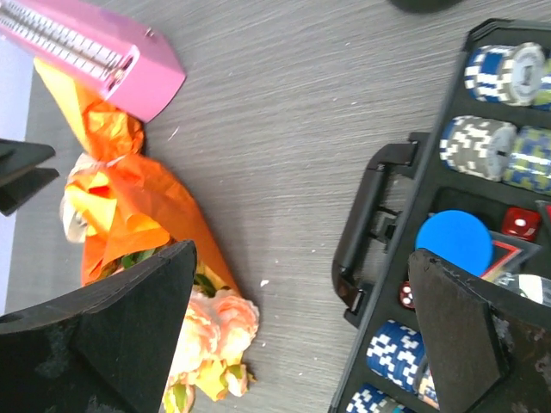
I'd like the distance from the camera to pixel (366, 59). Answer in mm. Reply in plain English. The z-distance from the camera to pixel (366, 59) is 358 mm.
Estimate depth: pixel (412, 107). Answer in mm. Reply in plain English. Pixel (412, 107) appears at a camera distance of 325 mm.
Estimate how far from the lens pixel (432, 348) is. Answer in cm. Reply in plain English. The distance from the camera to pixel (432, 348) is 11.2 cm.
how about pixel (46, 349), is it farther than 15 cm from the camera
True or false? False.
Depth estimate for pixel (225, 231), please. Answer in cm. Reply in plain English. Measured from the camera, pixel (225, 231) is 43.5 cm away.
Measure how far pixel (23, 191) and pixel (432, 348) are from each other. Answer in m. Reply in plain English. From pixel (23, 191) to pixel (432, 348) it is 0.543 m.
